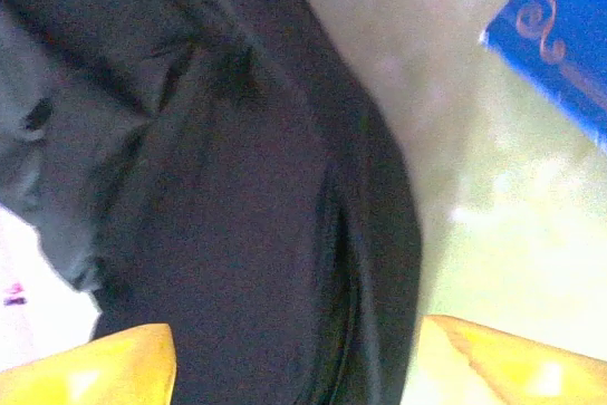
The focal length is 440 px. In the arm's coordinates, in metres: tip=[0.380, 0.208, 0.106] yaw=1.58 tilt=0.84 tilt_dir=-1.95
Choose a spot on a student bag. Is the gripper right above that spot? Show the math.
Student bag: at (251, 237)
Spot straight below the gripper: (476, 241)
Gap right in the picture ≈ -0.097 m
Gap up in the picture ≈ -0.012 m
Picture right, in the arm's axes = (cos(yaw), sin(yaw)) = (cos(1.58), sin(1.58)) = (-0.009, 1.000)
Picture up, in the arm's axes = (-sin(yaw), cos(yaw)) = (-1.000, -0.009)
Move = gap right × picture right + gap up × picture up = -0.097 × (-0.009, 1.000) + (-0.012) × (-1.000, -0.009) = (0.013, -0.097) m
Target = tip + move = (0.380, 0.208) + (0.013, -0.097) = (0.393, 0.111) m
Distance to move = √(0.013² + (-0.097)²) = 0.098 m
Lined up (within 0.02 m)? 0.098 ≥ 0.02, so no
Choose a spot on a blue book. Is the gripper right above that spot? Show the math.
Blue book: at (586, 36)
Spot straight below the gripper: (476, 241)
Gap right in the picture ≈ 0.033 m
Gap up in the picture ≈ 0.066 m
Picture right, in the arm's axes = (cos(yaw), sin(yaw)) = (cos(1.58), sin(1.58)) = (-0.009, 1.000)
Picture up, in the arm's axes = (-sin(yaw), cos(yaw)) = (-1.000, -0.009)
Move = gap right × picture right + gap up × picture up = 0.033 × (-0.009, 1.000) + 0.066 × (-1.000, -0.009) = (-0.066, 0.032) m
Target = tip + move = (0.380, 0.208) + (-0.066, 0.032) = (0.314, 0.240) m
Distance to move = √((-0.066)² + 0.032²) = 0.073 m
Lined up (within 0.02 m)? 0.073 ≥ 0.02, so no
